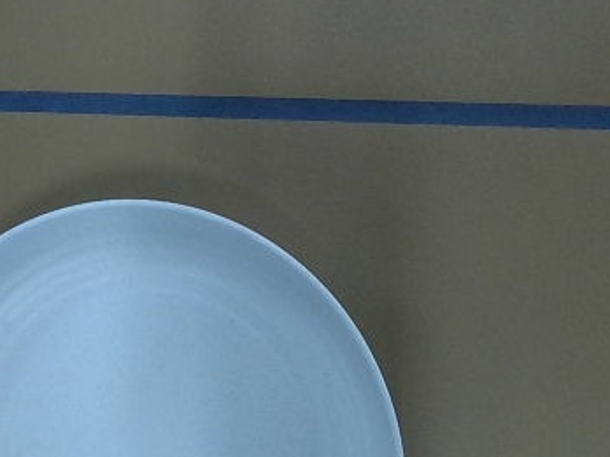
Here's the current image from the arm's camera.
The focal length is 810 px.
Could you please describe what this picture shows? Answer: The picture shows part of a pale blue plate on a plain brownish surface, with a dark blue stripe running across above it.
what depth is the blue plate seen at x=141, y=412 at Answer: 36.8 cm.
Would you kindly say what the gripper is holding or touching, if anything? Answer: Nothing that can be seen.
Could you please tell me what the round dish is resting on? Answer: The round dish is resting on a flat brownish surface.
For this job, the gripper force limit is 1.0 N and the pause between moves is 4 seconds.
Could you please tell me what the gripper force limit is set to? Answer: 1.0 N
